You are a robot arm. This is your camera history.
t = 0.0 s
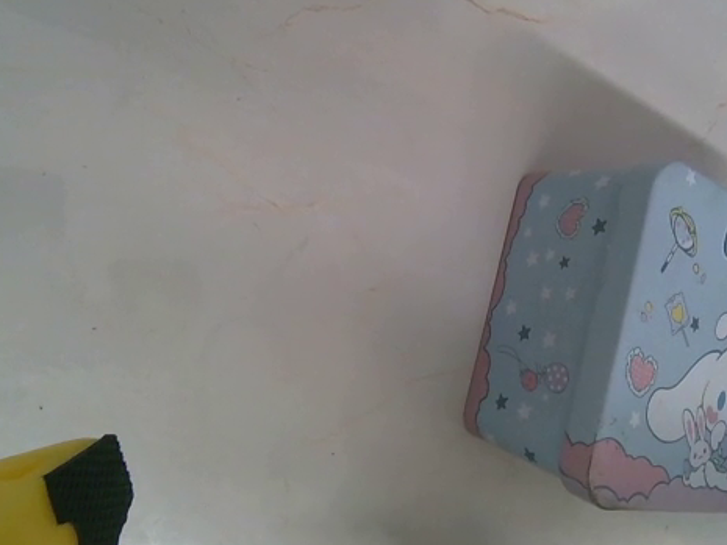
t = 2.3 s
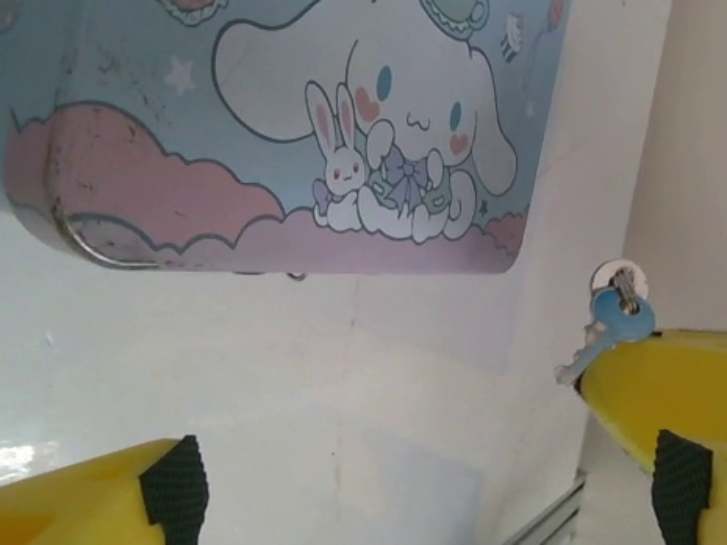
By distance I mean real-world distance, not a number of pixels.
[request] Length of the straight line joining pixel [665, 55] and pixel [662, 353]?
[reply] 25.4 inches
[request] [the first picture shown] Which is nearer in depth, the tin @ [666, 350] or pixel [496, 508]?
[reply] the tin @ [666, 350]
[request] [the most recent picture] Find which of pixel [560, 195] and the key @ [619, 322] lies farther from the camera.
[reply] pixel [560, 195]
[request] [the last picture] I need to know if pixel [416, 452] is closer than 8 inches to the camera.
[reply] no
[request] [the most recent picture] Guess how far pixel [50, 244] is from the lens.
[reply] 4.0 inches
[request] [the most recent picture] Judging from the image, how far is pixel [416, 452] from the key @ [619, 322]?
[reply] 9.6 inches
